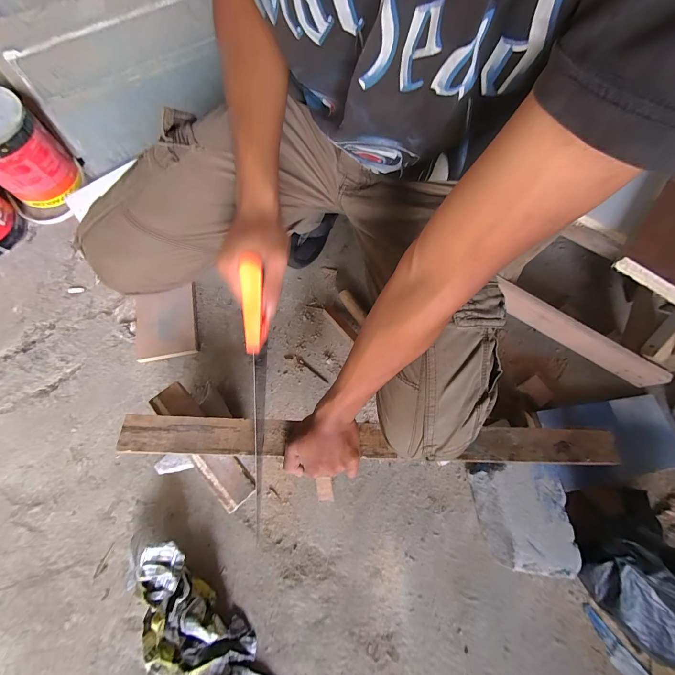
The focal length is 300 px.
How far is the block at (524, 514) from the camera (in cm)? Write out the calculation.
Edges: (526, 463), (526, 574)
Physical size: about 18.4 cm
Apparent size = 574 - 463 = 111 px
Depth = focal length * physical size / apparent size = 300 * 18.4 / 111 = 49.7 cm
